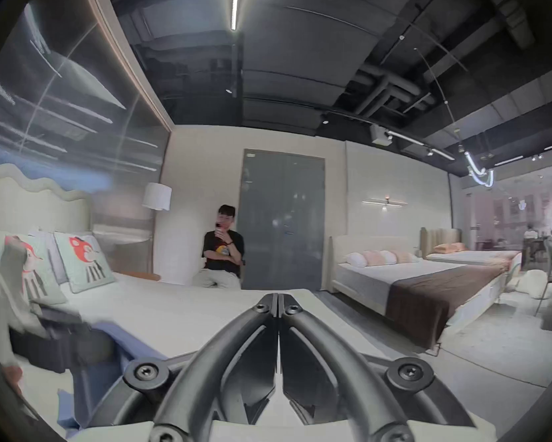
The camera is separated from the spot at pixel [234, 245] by 5.9 feet.
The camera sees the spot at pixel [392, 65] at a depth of 7.1 feet.
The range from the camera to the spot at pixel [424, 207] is 11.5 feet.
